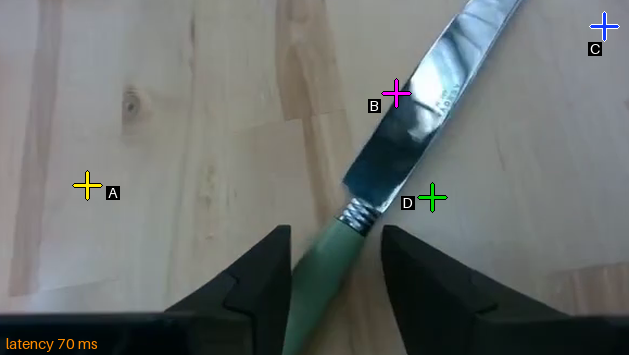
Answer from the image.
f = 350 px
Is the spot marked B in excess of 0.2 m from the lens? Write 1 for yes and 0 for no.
0
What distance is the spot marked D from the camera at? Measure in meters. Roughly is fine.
The depth is 0.11 m.
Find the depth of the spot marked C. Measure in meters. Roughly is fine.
About 0.12 m from the camera.
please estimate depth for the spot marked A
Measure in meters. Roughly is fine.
Estimated at 0.13 m.
